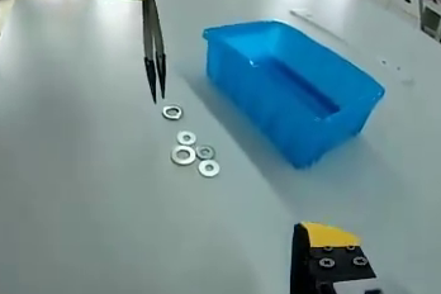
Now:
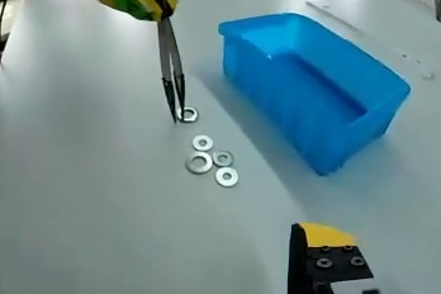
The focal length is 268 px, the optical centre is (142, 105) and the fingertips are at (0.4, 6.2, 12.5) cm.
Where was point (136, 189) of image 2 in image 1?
[124, 181]
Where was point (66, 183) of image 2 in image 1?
[57, 178]
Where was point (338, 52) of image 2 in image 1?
[317, 57]
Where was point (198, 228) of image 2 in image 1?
[183, 217]
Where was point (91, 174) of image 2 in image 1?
[81, 169]
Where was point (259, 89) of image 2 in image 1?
[240, 91]
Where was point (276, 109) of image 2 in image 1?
[257, 109]
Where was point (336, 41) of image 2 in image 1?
[315, 47]
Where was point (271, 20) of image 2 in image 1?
[254, 27]
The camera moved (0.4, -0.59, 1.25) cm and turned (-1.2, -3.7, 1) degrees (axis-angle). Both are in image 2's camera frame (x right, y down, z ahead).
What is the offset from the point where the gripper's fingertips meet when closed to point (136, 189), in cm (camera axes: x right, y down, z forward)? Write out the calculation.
Same point in image 1: (124, 181)
Lens distortion: small
With the camera's turn undone = (124, 181) rotated by (1.2, 3.7, -1) degrees = (143, 175)
Disparity in y = 175 - 189 = -14 px
Pixels from centre = 175 - 105 = 70 px
Depth = (focal length * move down - pixels from centre * move ahead) / disparity = (268 * (-0.59) - 70 * 1.25) / (-14) = (-158.12 - 87.5) / (-14) = -245.62 / (-14) = 17.5 cm
Right of the camera ≈ -0.4 cm
Down from the camera ≈ 5.7 cm
Offset = (right, down, depth) - fingertips = (-0.4, 5.7, 17.5) - (0.4, 6.2, 12.5) = (-0.8, -0.5, 5.0) cm
Is that point where the fingertips would close? no
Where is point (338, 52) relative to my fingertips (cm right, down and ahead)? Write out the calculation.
Same point in image 1: (317, 57)
Lens distortion: too large to triangulate
Depth ≈ 22.0 cm
Right of the camera ≈ 20.4 cm
Down from the camera ≈ -5.5 cm
Offset = (right, down, depth) - fingertips = (20.4, -5.5, 22.0) - (0.4, 6.2, 12.5) = (20.0, -11.7, 9.5) cm
Is that point where the fingertips would close? no
